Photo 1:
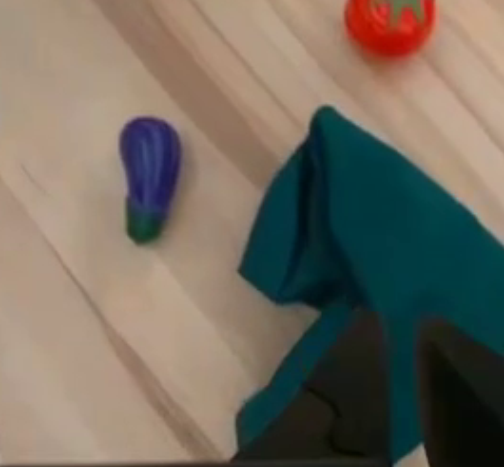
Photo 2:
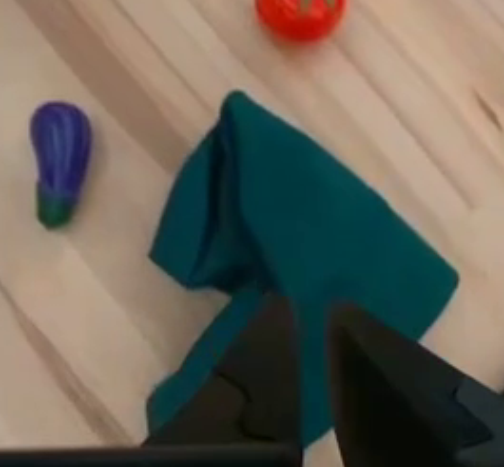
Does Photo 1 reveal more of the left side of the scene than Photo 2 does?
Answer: yes
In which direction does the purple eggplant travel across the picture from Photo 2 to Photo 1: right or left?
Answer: right
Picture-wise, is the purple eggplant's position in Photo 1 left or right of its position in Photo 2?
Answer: right
